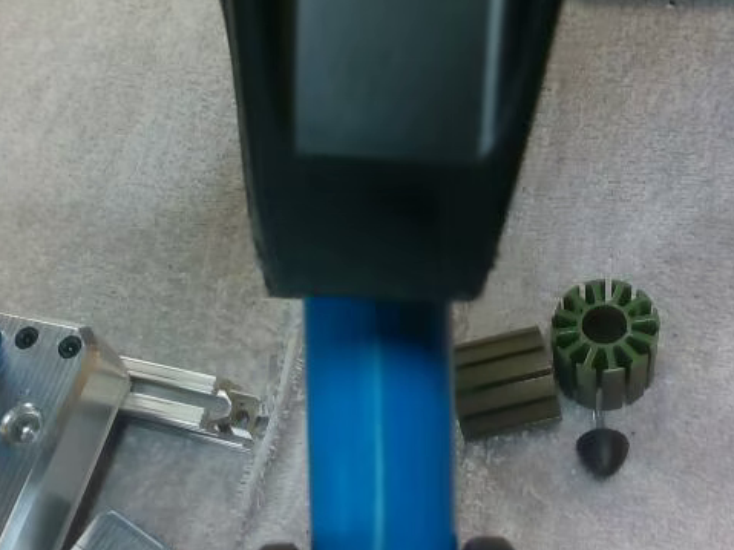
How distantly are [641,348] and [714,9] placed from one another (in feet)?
0.669

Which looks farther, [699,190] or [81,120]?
[81,120]

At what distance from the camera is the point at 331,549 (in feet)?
0.302

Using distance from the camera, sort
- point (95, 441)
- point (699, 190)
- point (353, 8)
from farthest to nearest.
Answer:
point (699, 190), point (95, 441), point (353, 8)

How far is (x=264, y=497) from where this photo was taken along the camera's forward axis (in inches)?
15.62

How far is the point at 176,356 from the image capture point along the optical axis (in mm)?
441

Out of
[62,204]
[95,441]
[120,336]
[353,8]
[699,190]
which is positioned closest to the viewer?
[353,8]

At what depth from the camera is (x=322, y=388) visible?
0.306 feet

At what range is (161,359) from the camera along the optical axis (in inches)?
17.39

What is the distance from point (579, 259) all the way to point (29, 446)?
0.811ft

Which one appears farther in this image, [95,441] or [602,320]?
[95,441]

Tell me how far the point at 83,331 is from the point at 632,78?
28.3 cm

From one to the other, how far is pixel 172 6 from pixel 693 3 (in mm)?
288

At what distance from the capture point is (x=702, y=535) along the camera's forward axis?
353 millimetres

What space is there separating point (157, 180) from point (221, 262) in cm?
6.8

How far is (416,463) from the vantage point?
91mm

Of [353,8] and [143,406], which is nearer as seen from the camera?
[353,8]

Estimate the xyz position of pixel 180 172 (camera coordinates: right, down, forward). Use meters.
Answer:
(-0.099, -0.054, 0.496)

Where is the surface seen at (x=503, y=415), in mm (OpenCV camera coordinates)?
(53, 55, 365)

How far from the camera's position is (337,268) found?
8.7 centimetres

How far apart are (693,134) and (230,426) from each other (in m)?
0.250

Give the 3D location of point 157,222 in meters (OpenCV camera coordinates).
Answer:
(-0.108, -0.027, 0.483)

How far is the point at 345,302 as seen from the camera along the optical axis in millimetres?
92
